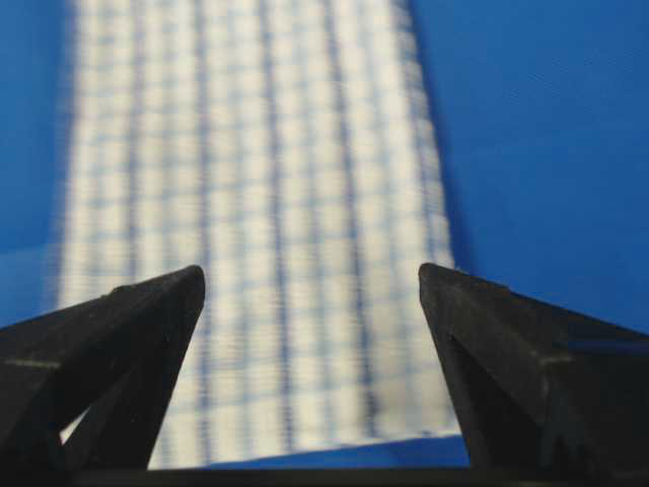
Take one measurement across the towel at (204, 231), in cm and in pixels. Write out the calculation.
Real size ≈ 13.8 cm
Edge pixels: (64, 235), (448, 226)
Size in pixels = sqrt((448 - 64)^2 + (235 - 226)^2) = 384 px
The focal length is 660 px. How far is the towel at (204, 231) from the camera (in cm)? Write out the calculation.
Depth = focal length * real size / size in pixels = 660 * 13.8 / 384 = 23.7 cm
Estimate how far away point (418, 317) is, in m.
0.21
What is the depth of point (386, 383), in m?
0.21
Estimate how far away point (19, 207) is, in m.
0.25
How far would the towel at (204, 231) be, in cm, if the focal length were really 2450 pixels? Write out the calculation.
Depth = focal length * real size / size in pixels = 2450 * 13.8 / 384 = 88.0 cm
